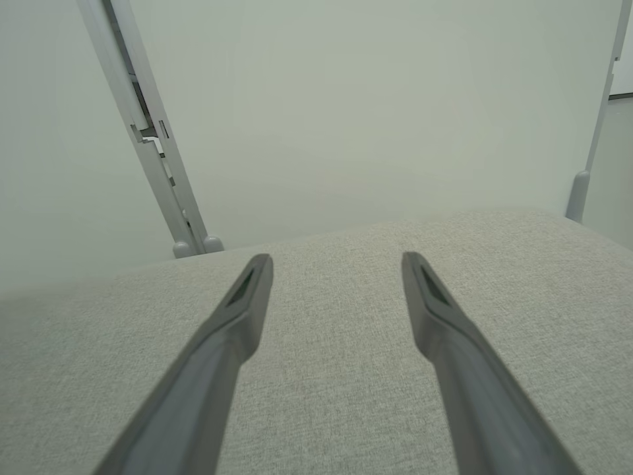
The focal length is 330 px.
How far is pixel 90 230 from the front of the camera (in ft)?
2.324

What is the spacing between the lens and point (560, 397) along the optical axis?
182mm

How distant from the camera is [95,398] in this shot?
0.231 meters

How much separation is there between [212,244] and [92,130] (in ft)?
1.034

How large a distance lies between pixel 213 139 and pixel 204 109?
57 mm

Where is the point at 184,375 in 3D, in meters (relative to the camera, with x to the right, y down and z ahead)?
(-0.026, 0.028, 0.066)

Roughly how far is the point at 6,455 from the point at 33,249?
26.53 inches

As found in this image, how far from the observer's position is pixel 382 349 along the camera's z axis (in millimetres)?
230

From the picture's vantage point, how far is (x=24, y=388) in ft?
0.814

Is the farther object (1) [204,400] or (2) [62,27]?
(2) [62,27]

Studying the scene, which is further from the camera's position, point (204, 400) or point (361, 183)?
point (361, 183)

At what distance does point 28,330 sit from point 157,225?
0.423 metres

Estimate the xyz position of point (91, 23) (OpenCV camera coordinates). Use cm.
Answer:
(-37.9, -36.2, 54.5)

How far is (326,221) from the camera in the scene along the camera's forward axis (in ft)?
2.461

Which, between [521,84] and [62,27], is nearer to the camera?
[62,27]

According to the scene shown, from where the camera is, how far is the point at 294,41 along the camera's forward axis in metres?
0.584

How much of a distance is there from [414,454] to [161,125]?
666mm

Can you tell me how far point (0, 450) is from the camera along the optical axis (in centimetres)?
20.4

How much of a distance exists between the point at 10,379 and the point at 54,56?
0.565 metres

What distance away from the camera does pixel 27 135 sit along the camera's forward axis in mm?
611

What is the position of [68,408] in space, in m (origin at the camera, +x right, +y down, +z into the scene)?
(-0.172, 0.119, 0.227)

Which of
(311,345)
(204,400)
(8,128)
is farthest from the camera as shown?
(8,128)

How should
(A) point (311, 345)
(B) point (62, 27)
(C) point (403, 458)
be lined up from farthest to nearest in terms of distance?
(B) point (62, 27) > (A) point (311, 345) > (C) point (403, 458)
